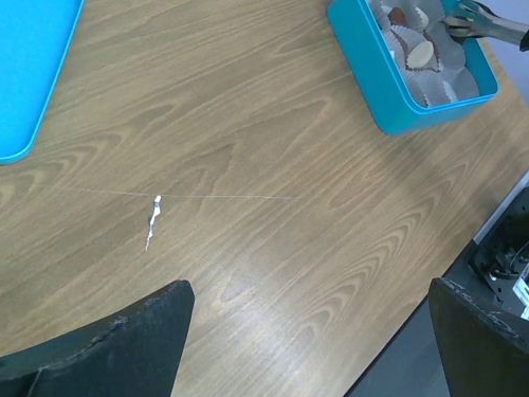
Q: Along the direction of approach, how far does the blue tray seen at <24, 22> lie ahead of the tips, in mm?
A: Approximately 260mm.
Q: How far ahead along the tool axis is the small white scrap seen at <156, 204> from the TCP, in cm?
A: Still 15.8cm.
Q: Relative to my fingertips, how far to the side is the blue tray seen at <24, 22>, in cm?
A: It's 22.7cm left.
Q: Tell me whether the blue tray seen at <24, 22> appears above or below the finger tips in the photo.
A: In the photo, the blue tray seen at <24, 22> is above the finger tips.
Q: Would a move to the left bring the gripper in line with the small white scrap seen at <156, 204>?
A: Yes.
